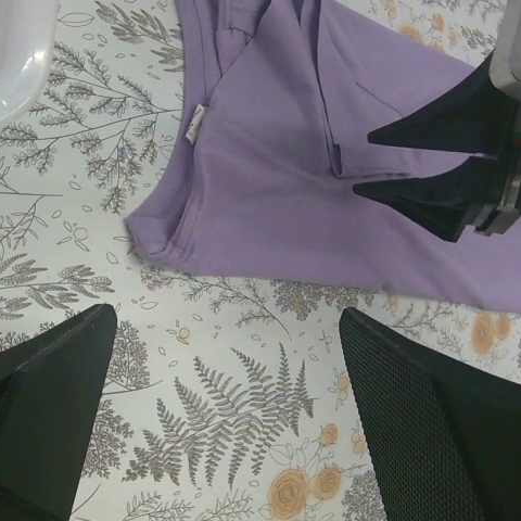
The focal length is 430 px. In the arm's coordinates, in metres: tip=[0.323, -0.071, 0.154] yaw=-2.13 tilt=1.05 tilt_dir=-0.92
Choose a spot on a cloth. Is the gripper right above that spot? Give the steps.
Cloth: at (295, 78)
Where the gripper would land: (113, 305)
Offset right in the image ≈ 0.136 m
Offset up in the image ≈ 0.176 m
Image right, in the arm's axes = (cos(yaw), sin(yaw)) = (cos(-2.13), sin(-2.13)) = (-0.531, -0.848)
Image up, in the arm's axes = (-sin(yaw), cos(yaw)) = (0.848, -0.531)
Move = offset right · image right + offset up · image up = 0.136 · (-0.531, -0.848) + 0.176 · (0.848, -0.531) = (0.077, -0.209) m
New position = tip + move = (0.323, -0.071) + (0.077, -0.209) = (0.400, -0.280) m
Length of the move = √(0.077² + (-0.209)²) = 0.223 m
Lined up (within 0.02 m)? 0.223 ≥ 0.02, so no
